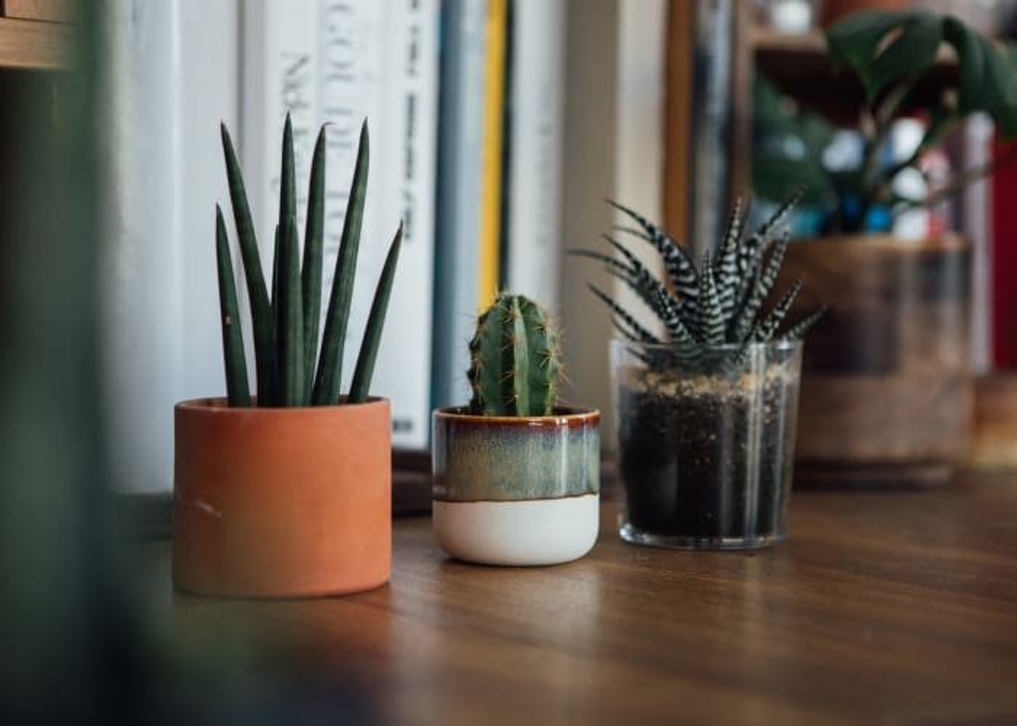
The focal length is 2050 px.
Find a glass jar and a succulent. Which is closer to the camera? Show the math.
Glass jar: pixel (705, 442), depth ≈ 94.4 cm
Succulent: pixel (297, 289), depth ≈ 83.7 cm
Compare the depths: 83.7 < 94.4
Closer to the camera: succulent
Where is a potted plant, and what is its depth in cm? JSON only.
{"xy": [295, 427], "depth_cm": 82.8}
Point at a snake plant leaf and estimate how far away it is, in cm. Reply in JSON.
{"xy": [342, 283], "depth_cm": 85.5}
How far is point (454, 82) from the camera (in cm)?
104.3
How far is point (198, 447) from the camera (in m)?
0.83
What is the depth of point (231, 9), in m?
0.96
